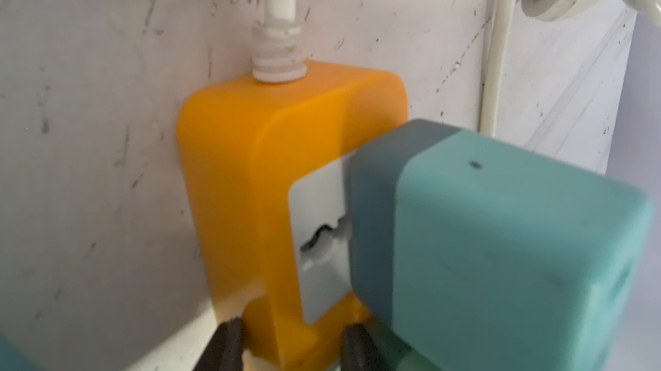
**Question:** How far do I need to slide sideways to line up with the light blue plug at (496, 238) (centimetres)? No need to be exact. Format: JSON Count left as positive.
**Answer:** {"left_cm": -3}

